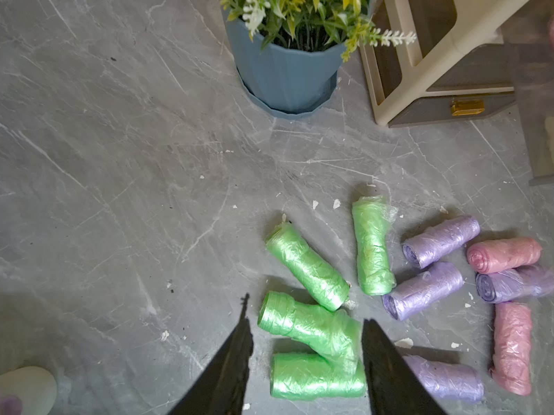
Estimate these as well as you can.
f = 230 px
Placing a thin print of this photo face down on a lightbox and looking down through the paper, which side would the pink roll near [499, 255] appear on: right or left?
left
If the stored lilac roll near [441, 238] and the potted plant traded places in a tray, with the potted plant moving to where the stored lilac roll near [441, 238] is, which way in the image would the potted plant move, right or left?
right
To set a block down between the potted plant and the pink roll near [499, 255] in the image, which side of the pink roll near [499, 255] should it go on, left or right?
left
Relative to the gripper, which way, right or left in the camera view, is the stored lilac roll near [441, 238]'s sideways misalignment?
right
